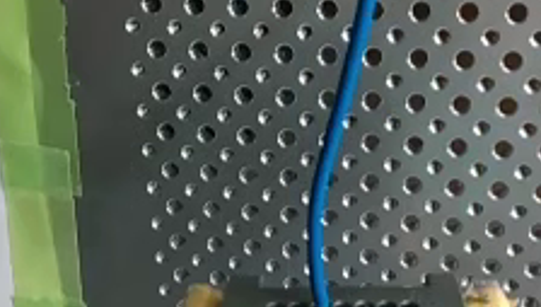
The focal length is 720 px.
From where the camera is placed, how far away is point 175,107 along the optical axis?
35.1cm

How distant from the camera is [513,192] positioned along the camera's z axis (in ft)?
1.07

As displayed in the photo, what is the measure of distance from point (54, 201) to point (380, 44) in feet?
0.61

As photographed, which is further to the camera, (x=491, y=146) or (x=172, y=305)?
(x=172, y=305)

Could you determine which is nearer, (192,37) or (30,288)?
(192,37)

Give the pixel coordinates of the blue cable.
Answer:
(334, 129)

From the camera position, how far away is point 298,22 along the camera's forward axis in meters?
0.32

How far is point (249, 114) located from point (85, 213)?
0.11 meters

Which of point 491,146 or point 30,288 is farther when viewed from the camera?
point 30,288

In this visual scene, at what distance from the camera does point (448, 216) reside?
13.35 inches

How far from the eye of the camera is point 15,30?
34.2 centimetres

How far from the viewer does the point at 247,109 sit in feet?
1.13

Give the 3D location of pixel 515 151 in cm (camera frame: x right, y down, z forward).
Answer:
(11.0, -0.1, 32.0)

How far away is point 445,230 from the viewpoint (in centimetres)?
34.3

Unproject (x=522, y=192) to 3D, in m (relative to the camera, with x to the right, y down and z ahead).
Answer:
(0.116, 0.018, 0.326)

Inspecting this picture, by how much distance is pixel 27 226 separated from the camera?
0.39 meters

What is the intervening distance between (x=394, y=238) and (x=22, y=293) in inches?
8.19
